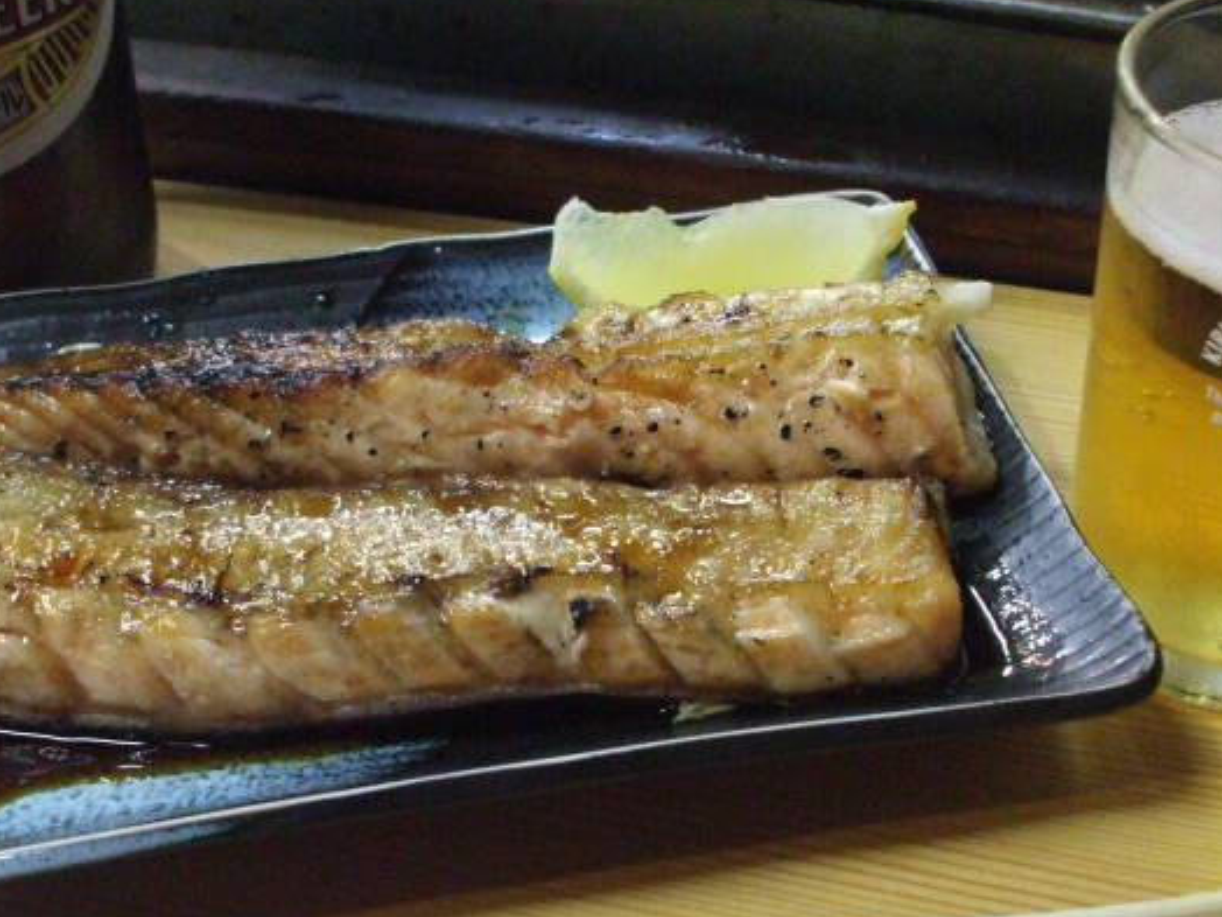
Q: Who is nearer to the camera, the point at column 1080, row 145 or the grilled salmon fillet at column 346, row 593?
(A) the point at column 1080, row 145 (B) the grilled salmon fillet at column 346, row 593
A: (B) the grilled salmon fillet at column 346, row 593
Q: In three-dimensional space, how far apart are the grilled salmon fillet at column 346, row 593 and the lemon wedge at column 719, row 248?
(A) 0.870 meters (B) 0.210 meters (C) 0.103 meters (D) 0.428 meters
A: (C) 0.103 meters
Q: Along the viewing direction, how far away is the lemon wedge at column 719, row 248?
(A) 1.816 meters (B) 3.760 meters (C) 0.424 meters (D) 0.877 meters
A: (C) 0.424 meters
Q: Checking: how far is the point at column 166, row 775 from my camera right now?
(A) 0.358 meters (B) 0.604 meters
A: (A) 0.358 meters
